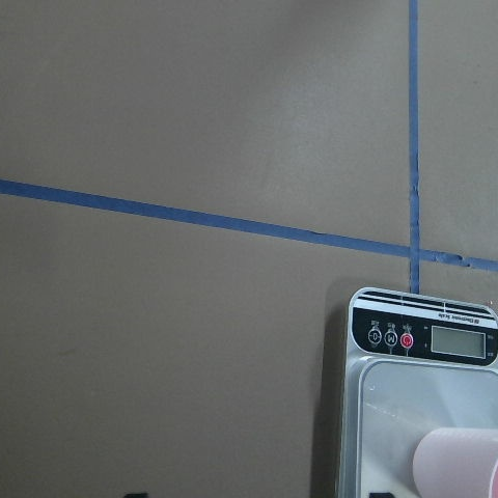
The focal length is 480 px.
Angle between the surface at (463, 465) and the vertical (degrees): 7°
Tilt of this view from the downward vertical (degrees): 22°
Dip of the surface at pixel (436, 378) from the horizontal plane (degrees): 2°
